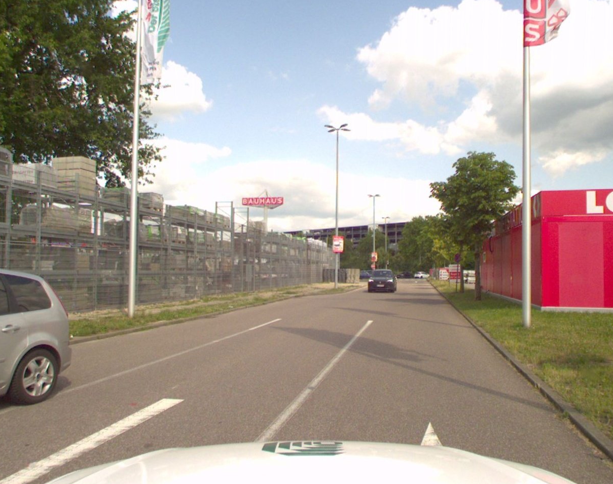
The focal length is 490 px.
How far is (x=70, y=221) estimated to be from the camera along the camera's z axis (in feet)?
51.5

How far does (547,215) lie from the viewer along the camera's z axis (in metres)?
14.9

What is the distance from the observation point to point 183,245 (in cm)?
2208

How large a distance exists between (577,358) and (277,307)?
14529 millimetres

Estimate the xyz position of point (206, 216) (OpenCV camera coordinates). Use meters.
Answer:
(-5.34, -1.29, 26.02)

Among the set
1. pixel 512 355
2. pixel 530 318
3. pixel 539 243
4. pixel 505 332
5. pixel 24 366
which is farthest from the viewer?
pixel 539 243

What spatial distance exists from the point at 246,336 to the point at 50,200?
971 cm

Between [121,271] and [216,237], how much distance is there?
8.72 metres

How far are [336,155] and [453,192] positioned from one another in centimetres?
1723

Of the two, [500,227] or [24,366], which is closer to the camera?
[24,366]

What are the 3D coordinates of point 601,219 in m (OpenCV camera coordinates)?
(8.58, -0.64, 14.53)

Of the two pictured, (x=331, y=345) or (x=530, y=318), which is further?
(x=530, y=318)

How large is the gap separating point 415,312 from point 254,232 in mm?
16368

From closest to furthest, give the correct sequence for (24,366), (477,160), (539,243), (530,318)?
1. (24,366)
2. (530,318)
3. (539,243)
4. (477,160)

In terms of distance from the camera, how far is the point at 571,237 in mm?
14694

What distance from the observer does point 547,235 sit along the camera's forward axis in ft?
48.7

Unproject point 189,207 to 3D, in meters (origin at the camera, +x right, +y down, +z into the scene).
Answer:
(-5.73, -1.68, 24.00)

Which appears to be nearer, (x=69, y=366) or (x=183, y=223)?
(x=69, y=366)

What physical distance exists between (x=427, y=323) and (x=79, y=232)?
1153 cm

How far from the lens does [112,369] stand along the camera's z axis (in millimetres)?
7487

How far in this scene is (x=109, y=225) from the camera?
654 inches

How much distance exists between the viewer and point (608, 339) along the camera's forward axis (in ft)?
31.1

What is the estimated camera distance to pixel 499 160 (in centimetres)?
2177
